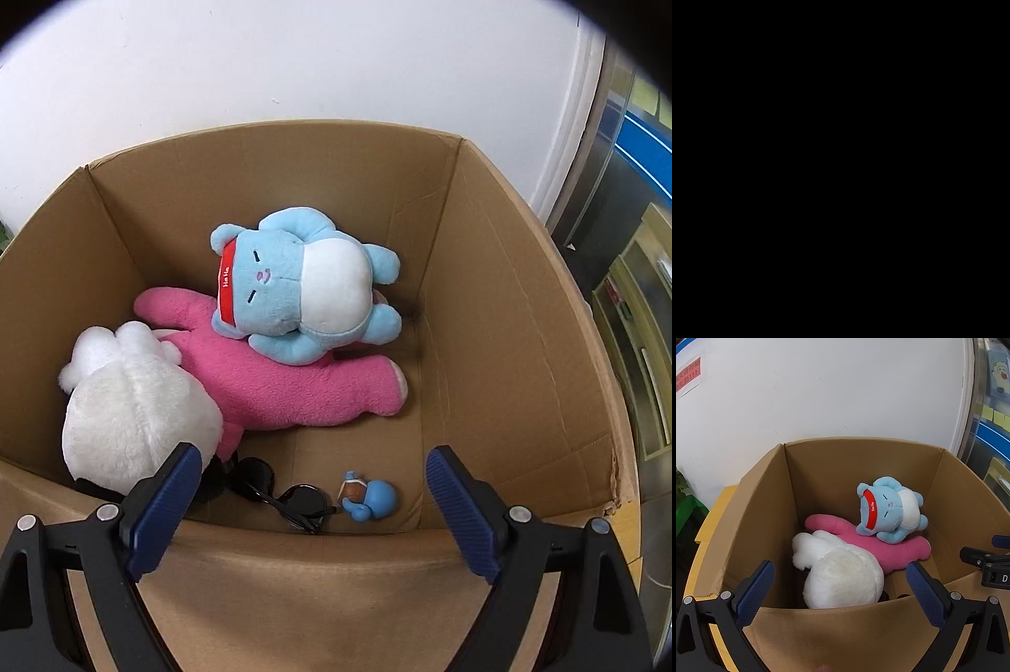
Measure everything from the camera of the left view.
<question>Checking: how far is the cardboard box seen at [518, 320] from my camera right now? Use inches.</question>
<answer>7.7 inches</answer>
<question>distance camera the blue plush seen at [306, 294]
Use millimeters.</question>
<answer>309 millimeters</answer>
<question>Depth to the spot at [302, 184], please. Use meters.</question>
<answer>0.320 meters</answer>
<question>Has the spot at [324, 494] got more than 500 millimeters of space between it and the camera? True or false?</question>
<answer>False</answer>
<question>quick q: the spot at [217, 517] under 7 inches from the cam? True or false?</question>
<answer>False</answer>
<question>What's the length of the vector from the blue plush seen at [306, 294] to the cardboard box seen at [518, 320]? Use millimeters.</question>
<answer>195 millimeters</answer>
